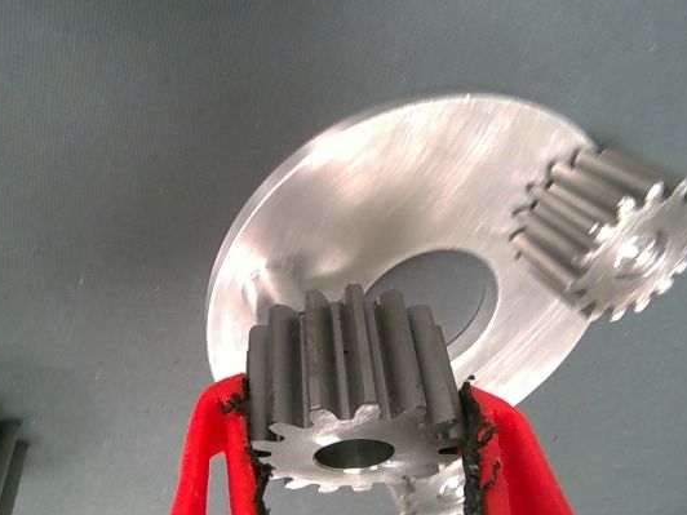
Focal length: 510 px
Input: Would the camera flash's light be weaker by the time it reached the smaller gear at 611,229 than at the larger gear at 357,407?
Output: Yes
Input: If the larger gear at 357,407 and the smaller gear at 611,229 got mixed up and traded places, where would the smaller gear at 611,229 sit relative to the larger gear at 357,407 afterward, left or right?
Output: Left
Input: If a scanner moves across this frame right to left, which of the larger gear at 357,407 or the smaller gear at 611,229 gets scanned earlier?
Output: The smaller gear
